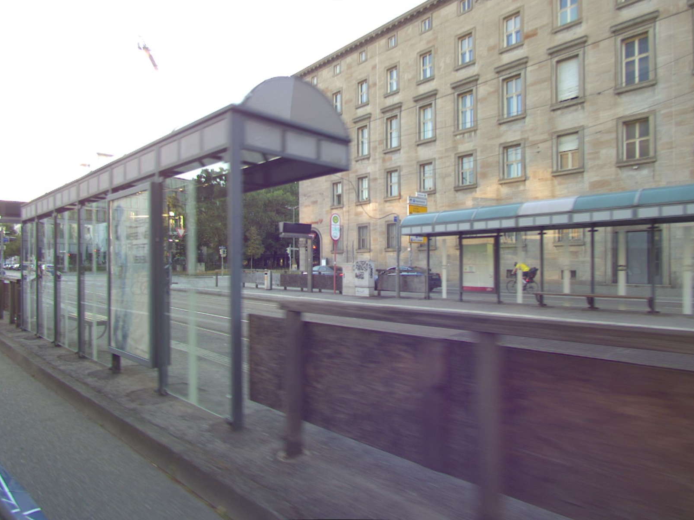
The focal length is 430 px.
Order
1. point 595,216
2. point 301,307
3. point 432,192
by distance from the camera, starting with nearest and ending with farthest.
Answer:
point 595,216 < point 301,307 < point 432,192

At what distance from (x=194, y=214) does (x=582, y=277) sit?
2571 centimetres

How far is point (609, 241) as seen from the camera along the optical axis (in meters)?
23.8

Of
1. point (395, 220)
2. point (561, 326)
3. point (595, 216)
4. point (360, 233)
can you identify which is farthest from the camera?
point (360, 233)

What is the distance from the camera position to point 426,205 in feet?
102

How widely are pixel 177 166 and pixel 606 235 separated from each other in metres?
25.3

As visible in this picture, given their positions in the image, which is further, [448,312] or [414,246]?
[414,246]

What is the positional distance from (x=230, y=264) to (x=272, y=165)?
2226 millimetres

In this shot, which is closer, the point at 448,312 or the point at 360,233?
the point at 448,312

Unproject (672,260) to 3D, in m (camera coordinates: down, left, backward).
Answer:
(0.03, -16.16, -21.78)

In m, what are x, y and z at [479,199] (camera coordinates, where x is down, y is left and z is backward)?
(-4.00, -8.94, -29.53)

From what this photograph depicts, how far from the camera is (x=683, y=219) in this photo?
10.6m

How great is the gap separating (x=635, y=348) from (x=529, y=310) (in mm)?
4321

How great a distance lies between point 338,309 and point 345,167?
34.5 ft

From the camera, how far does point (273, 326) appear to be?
10830mm

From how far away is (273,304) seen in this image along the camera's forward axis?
55.4ft

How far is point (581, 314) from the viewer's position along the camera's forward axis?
11.0 metres

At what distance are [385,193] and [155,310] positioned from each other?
23.9m

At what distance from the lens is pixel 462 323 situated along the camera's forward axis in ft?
36.1

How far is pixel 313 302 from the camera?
654 inches

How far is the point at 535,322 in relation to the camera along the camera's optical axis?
10.1 meters

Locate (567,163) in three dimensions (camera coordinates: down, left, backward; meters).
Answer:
(-5.55, -13.02, -25.77)
